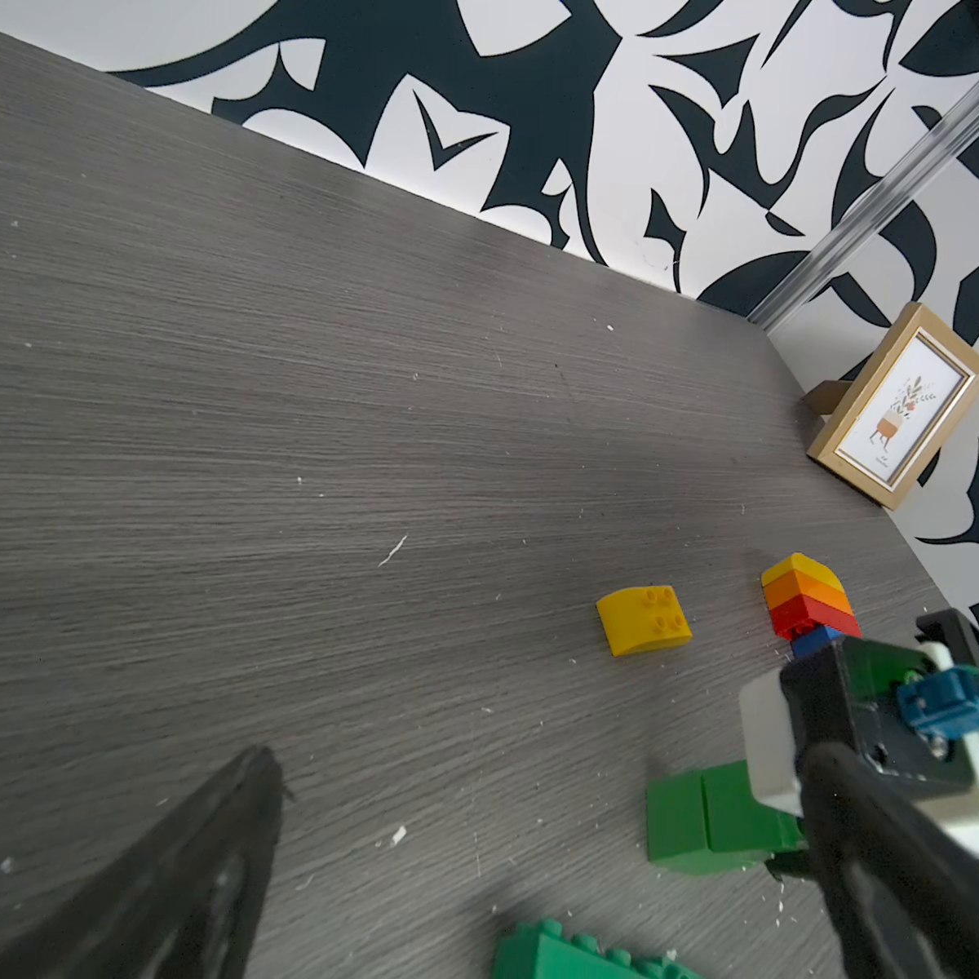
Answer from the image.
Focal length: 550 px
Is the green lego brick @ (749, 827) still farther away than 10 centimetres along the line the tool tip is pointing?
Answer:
No
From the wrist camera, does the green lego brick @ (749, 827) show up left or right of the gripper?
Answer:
It's right for the green lego brick @ (749, 827).
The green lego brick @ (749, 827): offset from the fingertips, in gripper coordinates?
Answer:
You'd move 8.9 centimetres to the right, 13.7 centimetres down and 7.7 centimetres forward.
